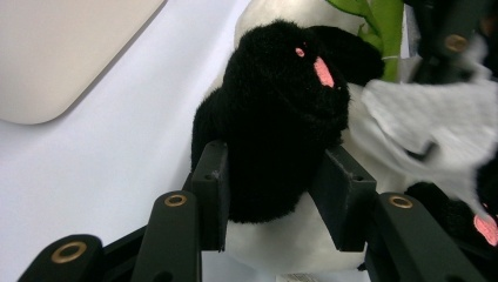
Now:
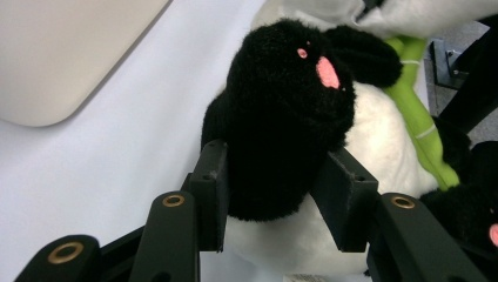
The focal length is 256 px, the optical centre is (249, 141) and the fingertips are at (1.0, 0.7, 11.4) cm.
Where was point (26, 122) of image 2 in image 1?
[19, 120]
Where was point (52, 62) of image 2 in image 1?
[45, 61]
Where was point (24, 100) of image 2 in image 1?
[16, 97]
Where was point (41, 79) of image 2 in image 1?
[34, 76]
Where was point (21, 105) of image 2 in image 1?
[14, 102]
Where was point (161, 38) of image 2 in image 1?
[154, 39]
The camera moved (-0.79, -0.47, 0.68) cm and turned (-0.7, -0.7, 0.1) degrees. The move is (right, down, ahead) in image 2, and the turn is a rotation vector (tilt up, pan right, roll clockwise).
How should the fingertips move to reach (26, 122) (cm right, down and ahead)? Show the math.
Match in image 1: (19, 120)
Lens distortion: small
Corrected for the turn = (19, 120) rotated by (0.7, 0.7, -0.1) degrees = (24, 117)
Shift in y = 117 - 122 = -5 px, too small to triangulate
Estimated depth ≈ 20.8 cm
Right of the camera ≈ -18.3 cm
Down from the camera ≈ -1.5 cm
Offset = (right, down, depth) - fingertips = (-18.3, -1.5, 20.8) - (1.0, 0.7, 11.4) = (-19.3, -2.2, 9.4) cm
Is that point where the fingertips would close? no
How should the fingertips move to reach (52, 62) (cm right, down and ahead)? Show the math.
Match in image 1: (45, 61)
Lens distortion: small
Corrected for the turn = (45, 61) rotated by (0.7, 0.7, -0.1) degrees = (49, 59)
Shift in x = 49 - 52 = -3 px, too small to triangulate
Estimated depth ≈ 19.1 cm
Right of the camera ≈ -14.9 cm
Down from the camera ≈ -5.9 cm
Offset = (right, down, depth) - fingertips = (-14.9, -5.9, 19.1) - (1.0, 0.7, 11.4) = (-15.9, -6.6, 7.7) cm
Is that point where the fingertips would close? no
